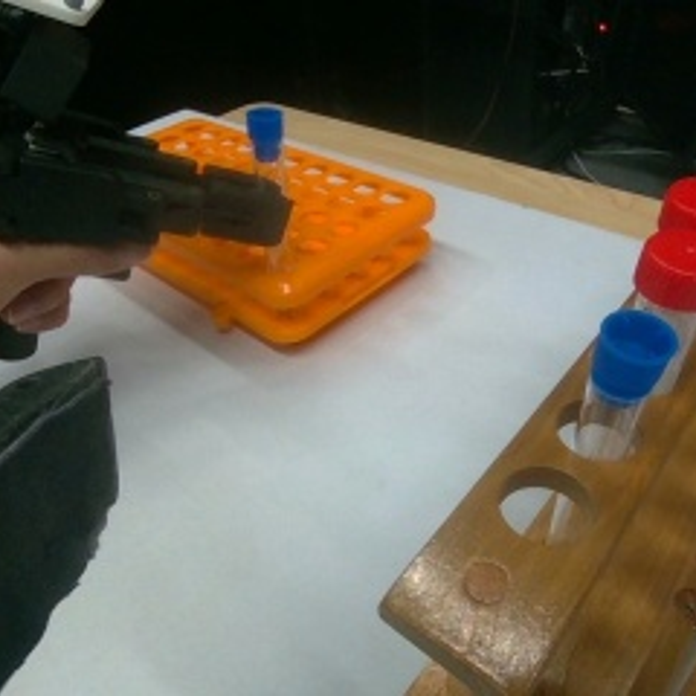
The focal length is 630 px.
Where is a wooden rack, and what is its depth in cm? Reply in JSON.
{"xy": [581, 604], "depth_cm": 13.8}
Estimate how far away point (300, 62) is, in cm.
162.7
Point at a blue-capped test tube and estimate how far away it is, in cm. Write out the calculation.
Location: (636, 343)
Edges: (589, 377), (647, 393)
Size in the image = √((647 − 589)² + (393 − 377)²) = 60 px
True size ≈ 1.3 cm
Depth = focal length × true size / size in the image = 630 × 1.3 / 60 = 13.7 cm
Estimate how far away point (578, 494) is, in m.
0.158
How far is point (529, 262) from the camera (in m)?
0.387
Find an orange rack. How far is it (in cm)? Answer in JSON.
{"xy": [355, 239], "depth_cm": 33.0}
